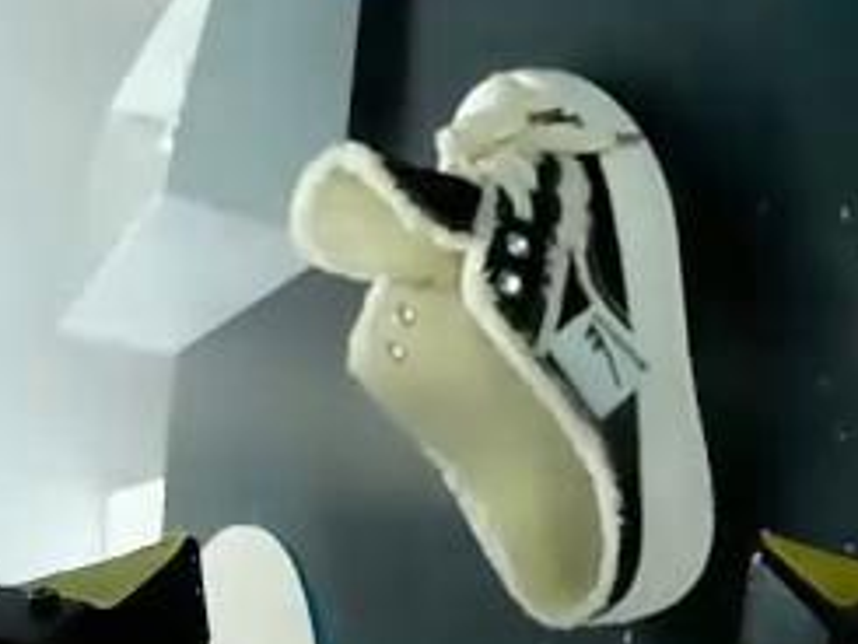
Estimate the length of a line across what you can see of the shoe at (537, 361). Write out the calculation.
Real size: about 12.6 cm
Opposite edges: (393, 422), (684, 300)
Size in pixels = sqrt((684 - 393)^2 + (422 - 300)^2) = 316 px
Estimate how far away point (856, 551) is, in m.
0.217
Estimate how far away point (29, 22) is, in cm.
149.8
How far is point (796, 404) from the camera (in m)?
0.250
